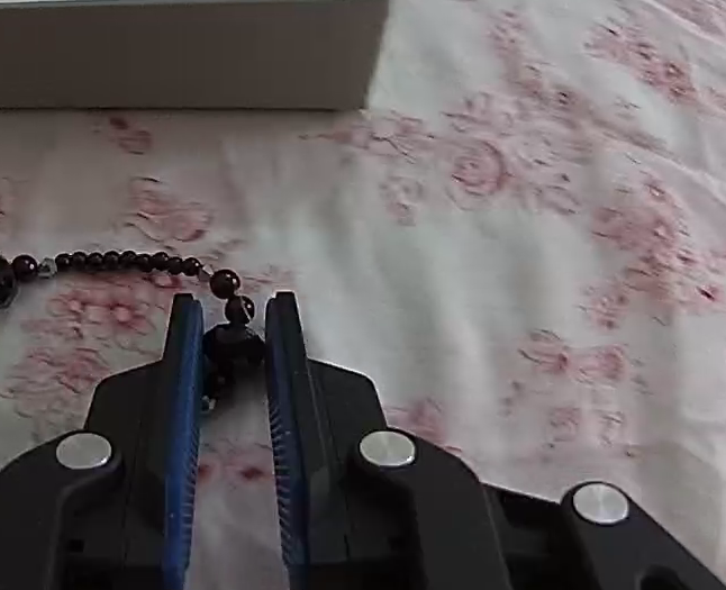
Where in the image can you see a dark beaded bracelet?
(24,286)

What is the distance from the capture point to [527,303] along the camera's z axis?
14.5cm

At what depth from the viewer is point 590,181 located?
6.47 inches

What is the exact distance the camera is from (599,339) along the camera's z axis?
0.473 ft

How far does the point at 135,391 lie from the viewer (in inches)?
3.57

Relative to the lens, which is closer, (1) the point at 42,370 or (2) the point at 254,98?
(1) the point at 42,370

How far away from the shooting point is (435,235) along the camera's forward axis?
0.150 metres

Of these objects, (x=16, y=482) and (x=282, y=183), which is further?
(x=282, y=183)

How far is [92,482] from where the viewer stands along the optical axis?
0.071m

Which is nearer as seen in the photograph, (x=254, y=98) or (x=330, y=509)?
(x=330, y=509)

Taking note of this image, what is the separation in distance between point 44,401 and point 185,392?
44mm

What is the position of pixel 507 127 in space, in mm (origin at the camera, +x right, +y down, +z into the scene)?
(37, -40, 168)

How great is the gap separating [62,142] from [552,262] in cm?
11.4

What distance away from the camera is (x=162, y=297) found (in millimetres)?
132

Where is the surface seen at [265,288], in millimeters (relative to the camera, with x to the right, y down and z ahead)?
(-19, -1, 138)

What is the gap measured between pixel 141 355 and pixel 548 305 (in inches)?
3.31

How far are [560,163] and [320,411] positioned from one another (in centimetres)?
10.5

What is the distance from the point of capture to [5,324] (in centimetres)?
12.3
